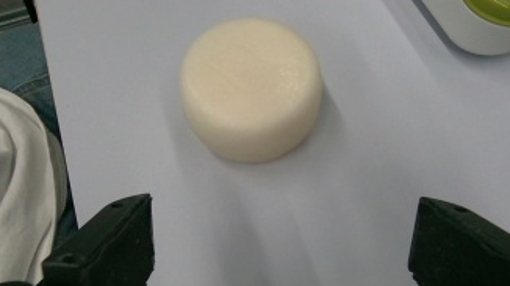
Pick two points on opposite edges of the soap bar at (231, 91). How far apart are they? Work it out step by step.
Physical size ≈ 6.2 cm
Opposite edges: (180, 91), (323, 91)
Size in the image = 323 − 180 = 143 px
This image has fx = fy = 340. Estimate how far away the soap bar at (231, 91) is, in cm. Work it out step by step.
Depth = focal length × physical size ÷ size in the image = 340 × 6.2 ÷ 143 = 14.7 cm
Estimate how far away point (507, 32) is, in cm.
15.9
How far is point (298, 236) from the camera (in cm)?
15.5
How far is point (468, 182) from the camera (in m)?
0.159
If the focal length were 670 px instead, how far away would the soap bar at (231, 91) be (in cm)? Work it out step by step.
Depth = focal length × physical size ÷ size in the image = 670 × 6.2 ÷ 143 = 29.0 cm
